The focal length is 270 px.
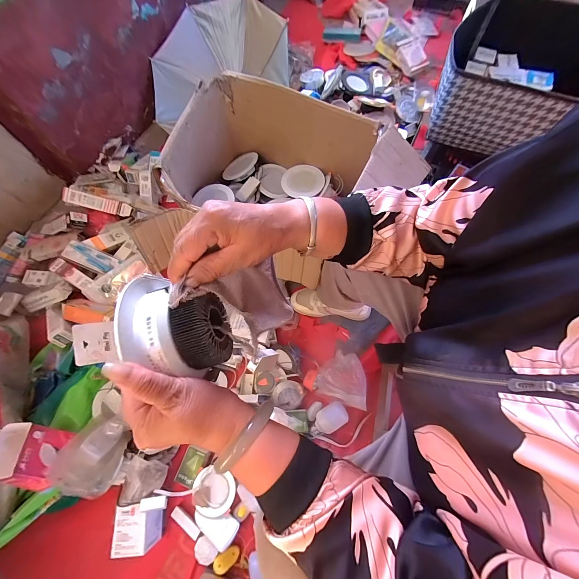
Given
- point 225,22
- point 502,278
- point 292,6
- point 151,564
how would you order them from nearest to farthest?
1. point 502,278
2. point 151,564
3. point 225,22
4. point 292,6

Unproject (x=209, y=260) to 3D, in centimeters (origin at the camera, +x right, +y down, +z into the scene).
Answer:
(-7.1, -2.6, 24.1)

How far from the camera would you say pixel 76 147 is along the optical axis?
3.322 feet

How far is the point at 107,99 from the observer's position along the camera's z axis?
106.1 cm

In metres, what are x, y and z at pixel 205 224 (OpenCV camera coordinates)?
(-0.070, -0.055, 0.225)

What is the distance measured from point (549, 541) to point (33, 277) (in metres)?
1.225

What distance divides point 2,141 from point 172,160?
0.697m

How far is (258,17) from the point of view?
1.070 m

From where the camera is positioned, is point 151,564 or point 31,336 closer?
point 151,564

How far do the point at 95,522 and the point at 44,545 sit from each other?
0.111 m

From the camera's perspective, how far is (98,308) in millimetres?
820

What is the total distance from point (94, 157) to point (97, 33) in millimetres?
408

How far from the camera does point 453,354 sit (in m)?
0.238

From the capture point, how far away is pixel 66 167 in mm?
1049

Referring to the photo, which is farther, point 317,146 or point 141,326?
point 317,146

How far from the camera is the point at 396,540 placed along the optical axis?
0.720 ft

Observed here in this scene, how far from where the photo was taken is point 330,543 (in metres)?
0.218

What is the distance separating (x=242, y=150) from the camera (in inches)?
35.06

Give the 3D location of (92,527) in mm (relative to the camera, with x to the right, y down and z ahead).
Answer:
(-496, 601, 679)

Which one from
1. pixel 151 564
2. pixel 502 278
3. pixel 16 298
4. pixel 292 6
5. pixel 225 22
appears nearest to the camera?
pixel 502 278

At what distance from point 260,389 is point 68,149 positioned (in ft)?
3.630

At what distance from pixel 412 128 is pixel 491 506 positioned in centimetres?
88.4

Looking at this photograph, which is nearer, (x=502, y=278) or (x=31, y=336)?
(x=502, y=278)
